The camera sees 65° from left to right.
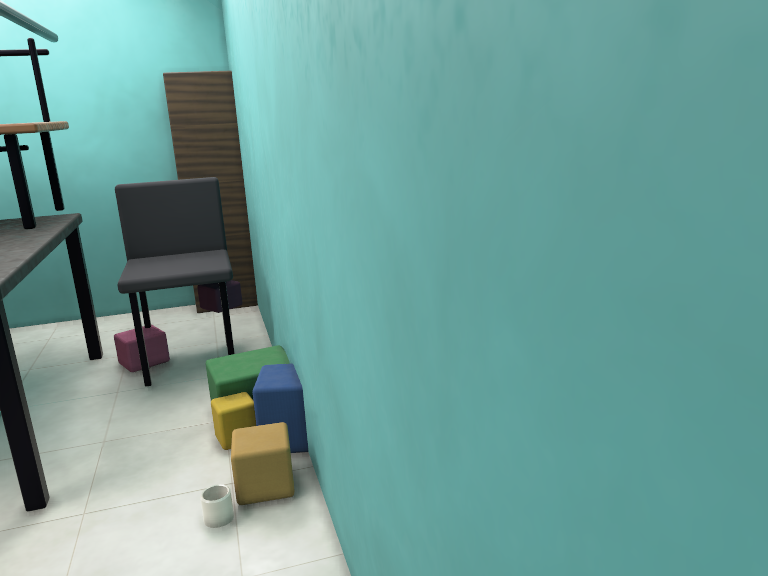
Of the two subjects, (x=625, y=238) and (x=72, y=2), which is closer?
(x=625, y=238)

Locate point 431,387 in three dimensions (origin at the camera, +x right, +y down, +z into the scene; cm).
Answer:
(5.9, 12.4, 76.0)

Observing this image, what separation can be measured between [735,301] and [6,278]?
77.01 inches

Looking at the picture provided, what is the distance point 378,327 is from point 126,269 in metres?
2.140

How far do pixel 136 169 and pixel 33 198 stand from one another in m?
0.586

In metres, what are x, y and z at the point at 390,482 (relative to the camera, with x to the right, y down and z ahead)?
(0.011, 0.330, 1.032)

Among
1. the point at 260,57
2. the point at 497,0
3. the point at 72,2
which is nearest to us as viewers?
the point at 497,0

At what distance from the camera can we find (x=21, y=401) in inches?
71.57

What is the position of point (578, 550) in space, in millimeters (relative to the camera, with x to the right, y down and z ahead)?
(150, 203, 470)

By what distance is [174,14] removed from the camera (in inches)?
135.63

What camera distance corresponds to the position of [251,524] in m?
1.799

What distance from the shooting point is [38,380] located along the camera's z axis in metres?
2.877

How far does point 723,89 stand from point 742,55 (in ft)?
0.055

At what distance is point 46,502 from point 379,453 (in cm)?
140.8

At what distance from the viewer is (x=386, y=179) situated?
0.832 m

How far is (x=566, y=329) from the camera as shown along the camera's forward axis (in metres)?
0.446

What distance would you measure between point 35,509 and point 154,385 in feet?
2.929

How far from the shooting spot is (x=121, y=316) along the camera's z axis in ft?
12.304

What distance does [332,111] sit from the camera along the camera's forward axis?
3.603ft

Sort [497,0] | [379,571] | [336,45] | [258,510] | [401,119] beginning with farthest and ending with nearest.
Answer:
[258,510] > [379,571] > [336,45] > [401,119] > [497,0]

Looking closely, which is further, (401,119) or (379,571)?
(379,571)

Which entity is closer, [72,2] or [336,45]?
[336,45]

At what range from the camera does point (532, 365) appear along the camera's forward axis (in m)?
0.503
